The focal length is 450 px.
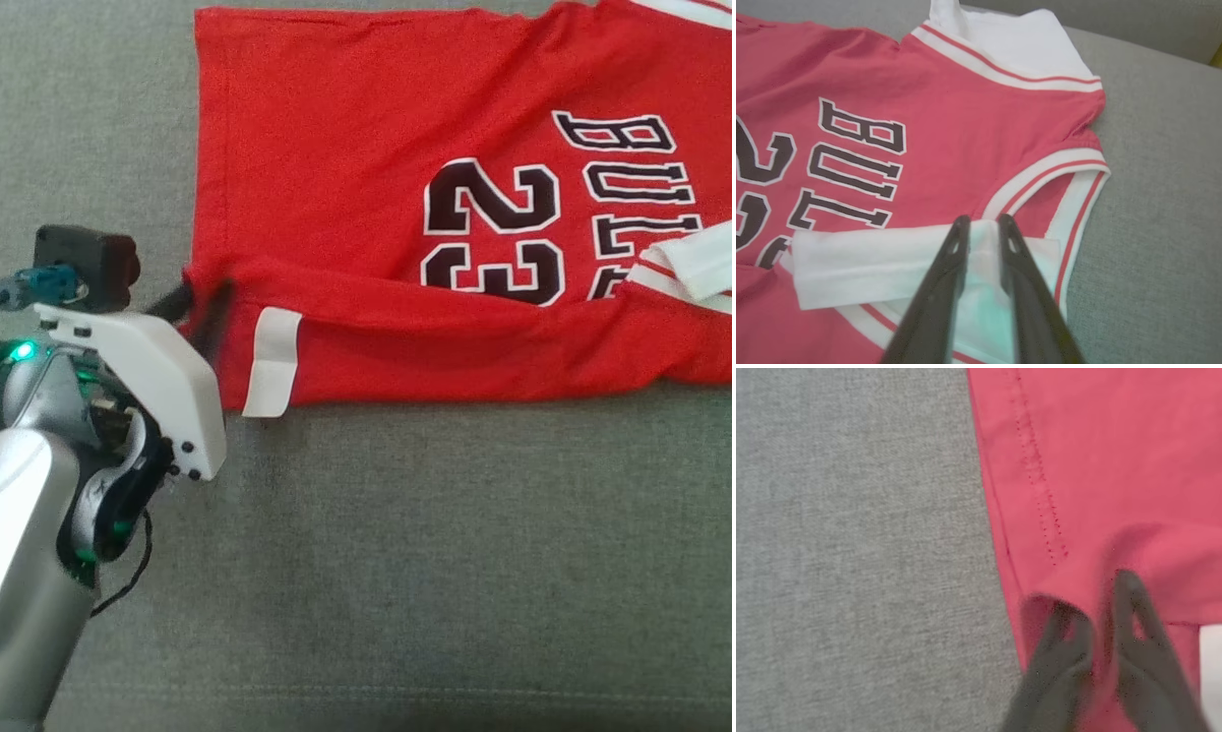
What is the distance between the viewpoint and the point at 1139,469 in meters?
0.150

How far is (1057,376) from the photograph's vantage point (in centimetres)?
16.9

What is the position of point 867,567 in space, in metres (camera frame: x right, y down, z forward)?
(-0.032, 0.005, 0.148)

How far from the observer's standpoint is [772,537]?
154 mm

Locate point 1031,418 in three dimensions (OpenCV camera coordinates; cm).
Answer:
(1.9, -4.7, 16.1)

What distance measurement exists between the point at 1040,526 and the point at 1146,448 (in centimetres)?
5.0

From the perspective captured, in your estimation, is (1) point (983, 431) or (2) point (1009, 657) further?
(1) point (983, 431)

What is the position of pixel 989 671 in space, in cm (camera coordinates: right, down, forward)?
(0.3, 3.5, 13.3)

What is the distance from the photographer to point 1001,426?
0.524ft

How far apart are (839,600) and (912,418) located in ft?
0.217

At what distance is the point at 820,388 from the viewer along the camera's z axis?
0.176 meters

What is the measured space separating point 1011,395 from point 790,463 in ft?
0.250

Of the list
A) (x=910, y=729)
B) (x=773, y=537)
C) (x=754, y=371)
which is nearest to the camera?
(x=910, y=729)

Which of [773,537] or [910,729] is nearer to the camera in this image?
[910,729]

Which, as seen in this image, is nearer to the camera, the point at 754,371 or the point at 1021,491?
the point at 1021,491

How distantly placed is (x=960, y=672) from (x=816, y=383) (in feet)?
0.377

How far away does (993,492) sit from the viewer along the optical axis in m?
0.150

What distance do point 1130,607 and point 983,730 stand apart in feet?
0.199

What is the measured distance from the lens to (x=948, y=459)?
15.9cm

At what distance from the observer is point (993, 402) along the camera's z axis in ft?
0.538

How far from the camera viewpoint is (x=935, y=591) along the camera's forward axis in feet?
0.467

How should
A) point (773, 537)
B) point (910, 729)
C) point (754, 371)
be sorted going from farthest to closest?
point (754, 371), point (773, 537), point (910, 729)

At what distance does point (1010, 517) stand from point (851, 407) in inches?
2.79
